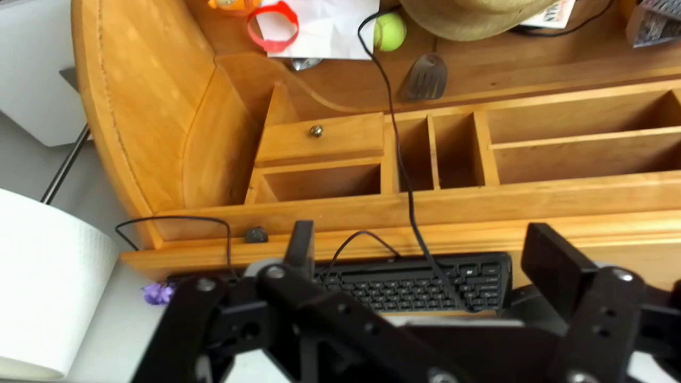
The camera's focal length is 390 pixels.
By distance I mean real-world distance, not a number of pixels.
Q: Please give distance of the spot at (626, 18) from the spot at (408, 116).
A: ~39.0 centimeters
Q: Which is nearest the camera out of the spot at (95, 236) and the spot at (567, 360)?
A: the spot at (567, 360)
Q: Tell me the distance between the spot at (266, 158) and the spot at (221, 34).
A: ~26.2 centimeters
